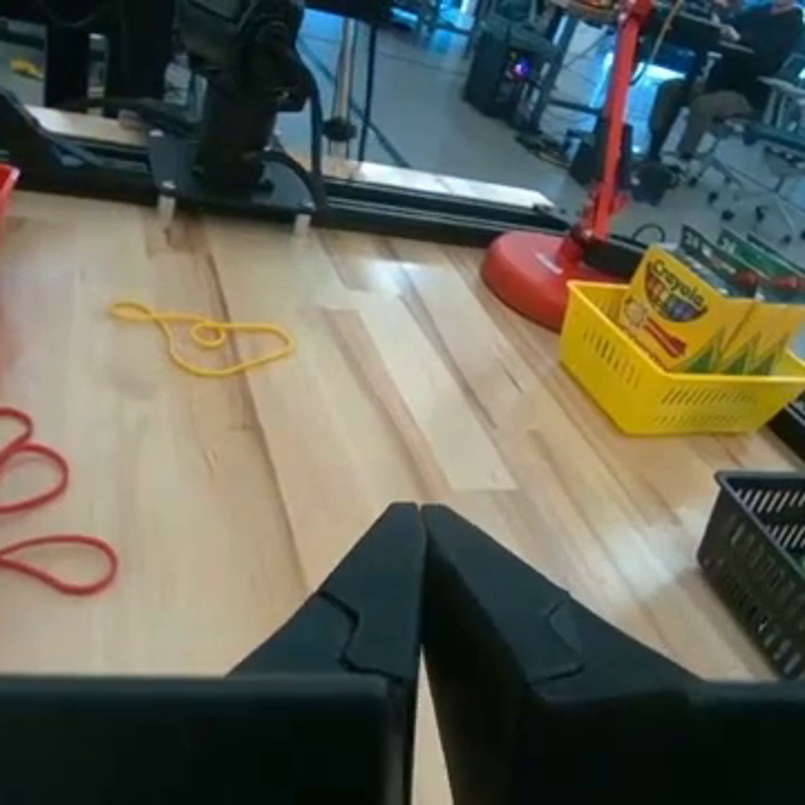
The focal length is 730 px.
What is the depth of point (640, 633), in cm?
33.3
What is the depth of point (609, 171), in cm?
58.7
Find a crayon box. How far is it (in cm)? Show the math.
Position in the image: (683, 309)
Opposite edges: (636, 278), (736, 328)
Size in the image = √((736 − 636)² + (328 − 278)²) = 112 px
Actual size ≈ 7.3 cm
Distance = focal length × actual size ÷ size in the image = 730 × 7.3 ÷ 112 = 47.6 cm
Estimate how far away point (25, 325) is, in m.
0.393
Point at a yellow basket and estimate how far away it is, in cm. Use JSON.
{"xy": [658, 401], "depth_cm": 44.6}
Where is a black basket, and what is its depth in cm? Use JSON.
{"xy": [785, 515], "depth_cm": 38.8}
